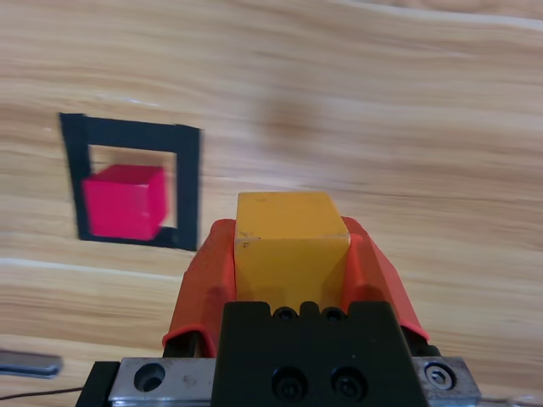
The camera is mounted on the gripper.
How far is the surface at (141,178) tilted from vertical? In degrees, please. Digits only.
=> 1
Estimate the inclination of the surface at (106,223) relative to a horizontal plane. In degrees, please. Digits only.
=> 2
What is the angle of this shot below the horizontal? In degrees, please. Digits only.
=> 67
